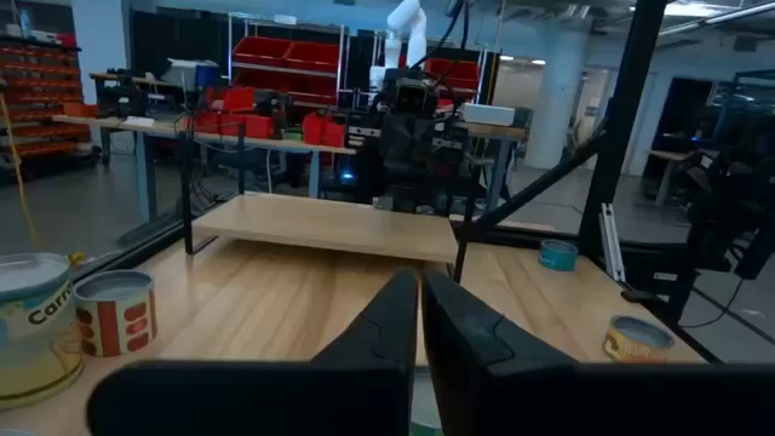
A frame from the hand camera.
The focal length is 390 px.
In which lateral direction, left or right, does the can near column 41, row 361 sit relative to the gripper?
left

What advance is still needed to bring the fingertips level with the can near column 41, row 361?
14.7 cm

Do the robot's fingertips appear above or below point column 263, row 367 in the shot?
above

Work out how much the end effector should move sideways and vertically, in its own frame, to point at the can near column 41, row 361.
left by 27.9 cm, down by 14.7 cm

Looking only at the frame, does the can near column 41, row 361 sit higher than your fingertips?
no

